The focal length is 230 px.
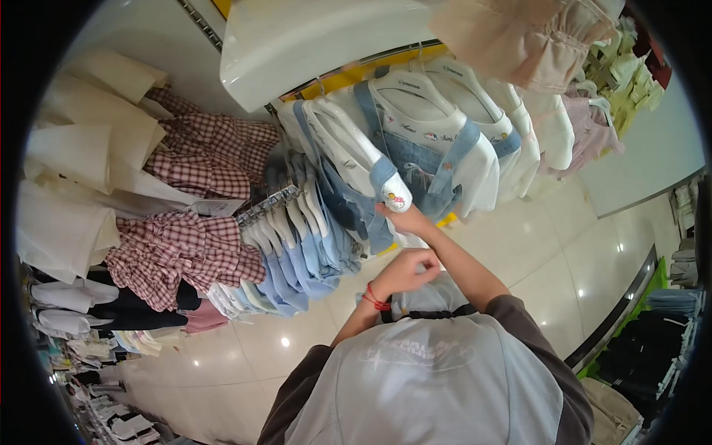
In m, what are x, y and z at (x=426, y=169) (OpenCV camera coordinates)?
(0.134, -0.137, 0.467)

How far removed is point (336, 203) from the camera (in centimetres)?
71.3

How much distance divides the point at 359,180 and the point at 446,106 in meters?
0.208

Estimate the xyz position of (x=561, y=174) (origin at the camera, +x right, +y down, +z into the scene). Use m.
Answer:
(0.873, -0.258, 0.701)

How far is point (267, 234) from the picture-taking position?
0.523m

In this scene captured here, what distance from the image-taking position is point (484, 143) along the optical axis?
31.2cm

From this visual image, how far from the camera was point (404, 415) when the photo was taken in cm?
16.2

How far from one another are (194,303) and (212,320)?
1.563 feet

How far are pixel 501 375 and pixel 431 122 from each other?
38.0cm

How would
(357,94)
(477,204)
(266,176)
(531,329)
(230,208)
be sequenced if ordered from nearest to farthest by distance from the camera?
(531,329) → (357,94) → (230,208) → (477,204) → (266,176)

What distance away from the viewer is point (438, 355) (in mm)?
242

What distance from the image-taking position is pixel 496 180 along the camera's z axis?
378mm

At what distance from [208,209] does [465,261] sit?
1.510 ft

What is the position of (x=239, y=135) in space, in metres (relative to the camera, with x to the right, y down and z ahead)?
(-0.266, -0.207, 0.400)

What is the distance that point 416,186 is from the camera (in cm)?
56.2

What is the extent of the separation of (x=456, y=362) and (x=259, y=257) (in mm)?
367

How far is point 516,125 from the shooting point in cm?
32.0

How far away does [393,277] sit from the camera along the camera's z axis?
383 mm

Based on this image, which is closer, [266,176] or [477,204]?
[477,204]

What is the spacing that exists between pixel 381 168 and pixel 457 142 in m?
0.143

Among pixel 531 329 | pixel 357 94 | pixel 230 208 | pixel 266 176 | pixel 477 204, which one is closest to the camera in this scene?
pixel 531 329

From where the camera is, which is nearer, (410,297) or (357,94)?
(357,94)

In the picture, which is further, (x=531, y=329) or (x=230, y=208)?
(x=230, y=208)
